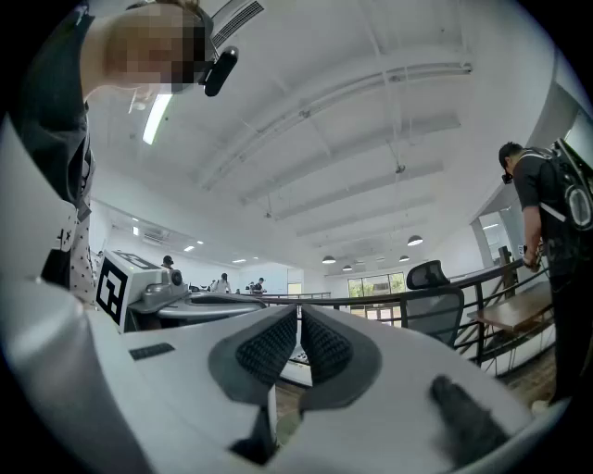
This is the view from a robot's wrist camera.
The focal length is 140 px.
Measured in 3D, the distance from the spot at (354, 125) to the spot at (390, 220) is 12.6 ft.
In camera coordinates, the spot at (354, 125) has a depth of 6.5 ft.
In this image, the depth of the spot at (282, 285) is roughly 18.9 ft.
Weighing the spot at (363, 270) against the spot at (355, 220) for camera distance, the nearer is the spot at (355, 220).
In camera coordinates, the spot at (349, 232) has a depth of 18.1 ft.
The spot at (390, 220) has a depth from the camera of 15.2 ft.
